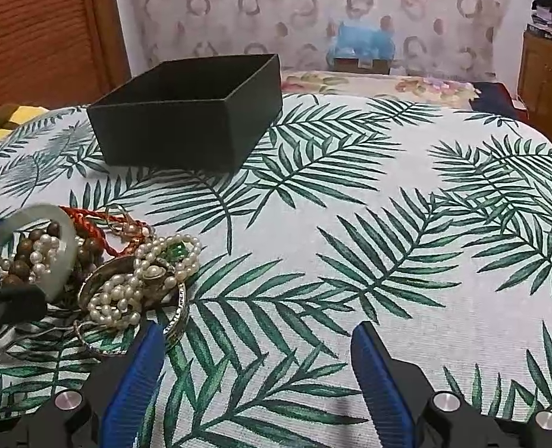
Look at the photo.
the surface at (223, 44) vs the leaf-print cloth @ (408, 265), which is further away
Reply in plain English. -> Comparing how far the surface at (223, 44) and the leaf-print cloth @ (408, 265) are from the camera, the farther is the surface at (223, 44).
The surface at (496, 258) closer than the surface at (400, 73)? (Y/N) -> Y.
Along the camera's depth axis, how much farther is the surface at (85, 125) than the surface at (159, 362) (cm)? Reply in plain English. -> The camera's distance to the surface at (85, 125) is greater than its distance to the surface at (159, 362) by 28.0 cm.
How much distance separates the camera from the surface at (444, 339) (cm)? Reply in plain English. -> Along the camera's viewing axis, the surface at (444, 339) is 14.4 cm out.
